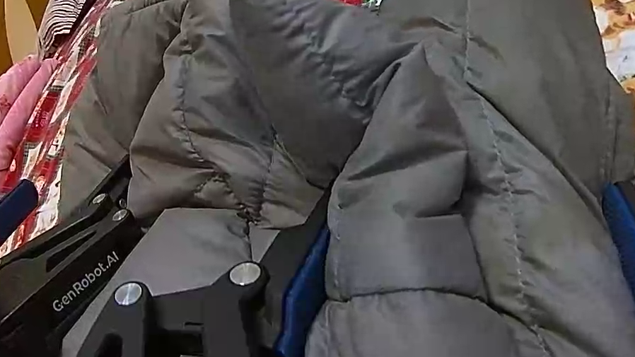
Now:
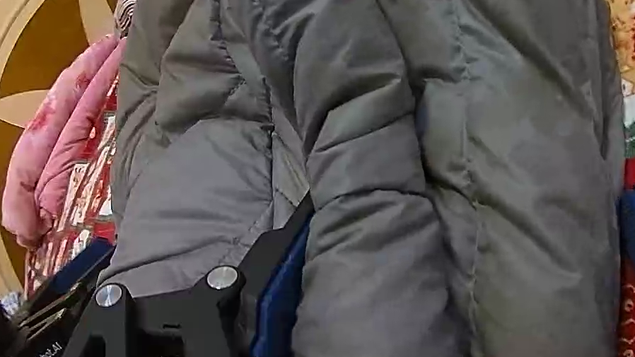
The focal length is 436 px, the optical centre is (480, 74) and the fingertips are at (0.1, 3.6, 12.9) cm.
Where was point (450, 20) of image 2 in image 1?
[484, 124]
